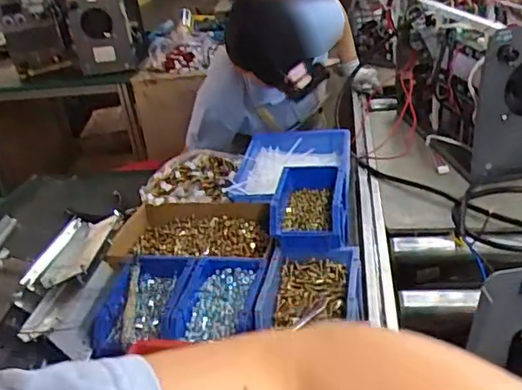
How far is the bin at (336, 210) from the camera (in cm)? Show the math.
Edges: (307, 167), (307, 252)
Real span ≈ 12.8 cm
Span in pixels = 252 − 167 = 85 px
Focal length ≈ 540 px
Depth = focal length × real span / span in pixels = 540 × 12.8 / 85 = 81.3 cm
